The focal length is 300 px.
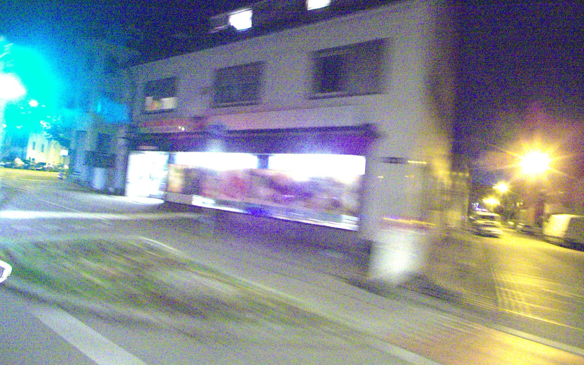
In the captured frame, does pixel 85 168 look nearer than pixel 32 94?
No

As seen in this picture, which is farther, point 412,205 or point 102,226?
point 412,205

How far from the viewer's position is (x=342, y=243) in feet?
30.2

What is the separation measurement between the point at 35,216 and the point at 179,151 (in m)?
6.63

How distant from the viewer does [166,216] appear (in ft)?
34.7

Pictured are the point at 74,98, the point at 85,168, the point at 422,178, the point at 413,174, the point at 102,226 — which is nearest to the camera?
the point at 102,226

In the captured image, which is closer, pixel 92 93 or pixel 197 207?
pixel 197 207

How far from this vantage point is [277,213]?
1080 cm

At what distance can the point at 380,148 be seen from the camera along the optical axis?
9254 mm

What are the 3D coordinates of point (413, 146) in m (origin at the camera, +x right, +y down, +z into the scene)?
(3.49, -1.23, 8.73)

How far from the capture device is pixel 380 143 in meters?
9.25

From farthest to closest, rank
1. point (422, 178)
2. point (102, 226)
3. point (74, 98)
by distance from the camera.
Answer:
1. point (74, 98)
2. point (422, 178)
3. point (102, 226)

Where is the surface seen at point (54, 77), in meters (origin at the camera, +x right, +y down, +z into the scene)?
(-11.00, -5.00, 13.80)

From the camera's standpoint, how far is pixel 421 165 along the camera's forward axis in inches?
383

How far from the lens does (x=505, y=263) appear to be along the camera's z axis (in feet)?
37.5

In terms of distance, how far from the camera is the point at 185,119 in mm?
12802

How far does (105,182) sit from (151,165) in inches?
157

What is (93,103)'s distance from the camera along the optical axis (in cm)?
2208

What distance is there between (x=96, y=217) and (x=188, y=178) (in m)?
4.85

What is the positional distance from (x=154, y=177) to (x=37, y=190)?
4.78 meters

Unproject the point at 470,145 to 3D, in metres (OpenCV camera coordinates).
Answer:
(5.14, -1.27, 8.73)

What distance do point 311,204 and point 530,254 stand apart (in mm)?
13310

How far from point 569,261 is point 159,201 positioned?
19214 mm
